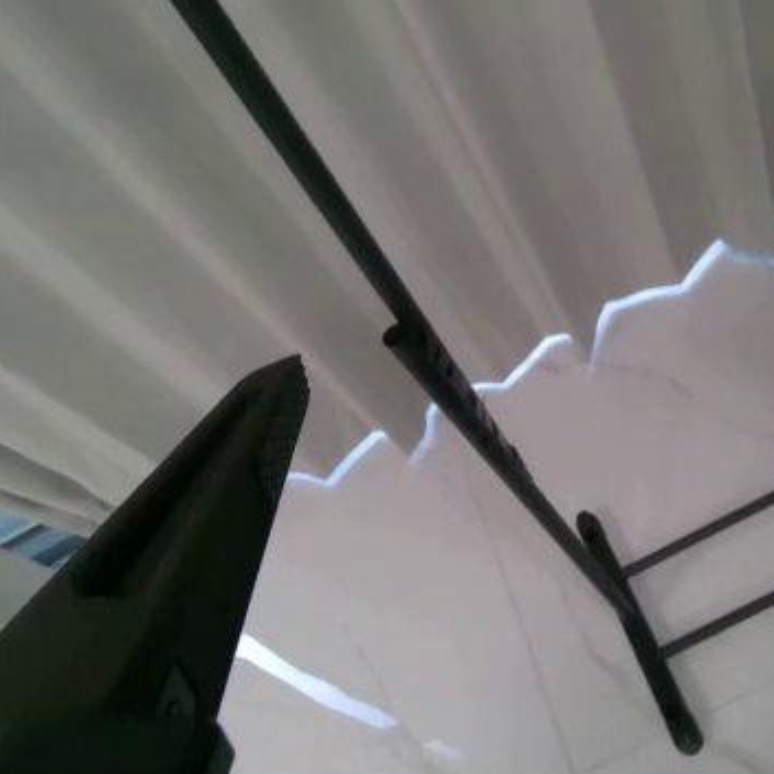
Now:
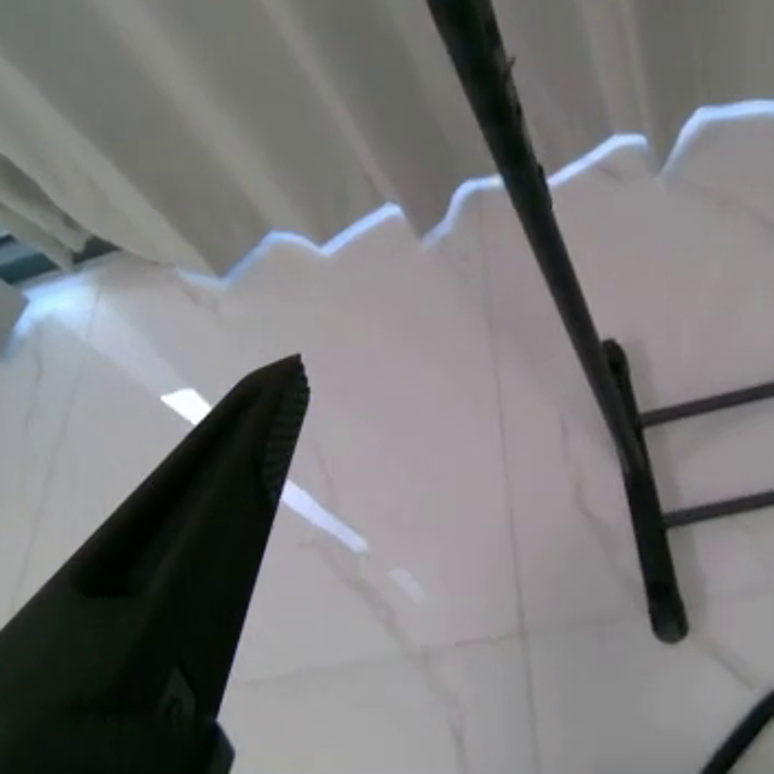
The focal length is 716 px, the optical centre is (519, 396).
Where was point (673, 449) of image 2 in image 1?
[655, 591]
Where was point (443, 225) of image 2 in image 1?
[425, 440]
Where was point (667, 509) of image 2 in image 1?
[662, 642]
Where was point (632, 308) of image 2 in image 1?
[592, 482]
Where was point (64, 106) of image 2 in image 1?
[104, 424]
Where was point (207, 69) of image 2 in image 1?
[216, 370]
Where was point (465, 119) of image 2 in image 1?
hidden
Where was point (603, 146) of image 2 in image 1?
[538, 347]
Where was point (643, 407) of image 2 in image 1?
[623, 562]
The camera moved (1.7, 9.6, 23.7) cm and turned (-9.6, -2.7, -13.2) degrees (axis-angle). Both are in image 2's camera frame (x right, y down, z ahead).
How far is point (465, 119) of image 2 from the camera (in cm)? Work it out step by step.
Match in image 1: hidden, so can't triangulate
Depth by eye ≈ 111.4 cm
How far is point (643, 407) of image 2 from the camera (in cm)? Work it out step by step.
Match in image 1: (623, 562)
Lens distortion: small
With the camera's turn undone = (623, 562) rotated by (9.6, 2.7, 13.2) degrees = (628, 464)
Disparity in y = 464 − 407 = 57 px
Pixels from centre = 464 − 396 = 68 px
Depth = (focal length × move down − pixels from centre × move ahead) / disparity = (716 × 9.6 − 68 × 23.7) / 57 = (6873.6 − 1611.6) / 57 = 5262 / 57 = 92.3 cm
